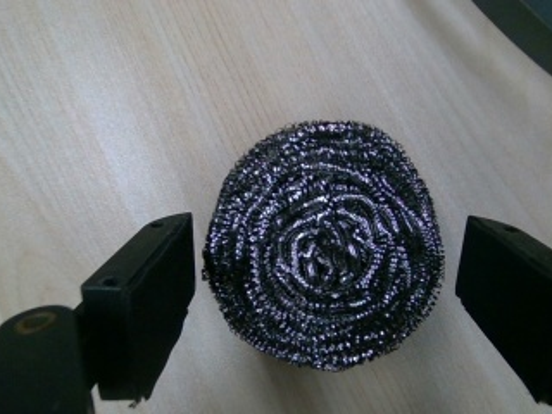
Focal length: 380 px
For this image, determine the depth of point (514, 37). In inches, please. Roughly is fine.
Roughly 5 inches from the viewpoint.
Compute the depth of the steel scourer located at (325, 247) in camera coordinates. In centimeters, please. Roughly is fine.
Roughly 9 centimeters from the viewpoint.
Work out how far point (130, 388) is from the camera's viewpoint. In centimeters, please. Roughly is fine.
The camera is 7 centimeters from point (130, 388).
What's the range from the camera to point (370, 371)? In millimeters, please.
Roughly 118 millimeters.
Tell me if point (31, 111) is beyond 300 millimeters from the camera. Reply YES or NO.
NO
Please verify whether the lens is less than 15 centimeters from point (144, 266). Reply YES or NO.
YES
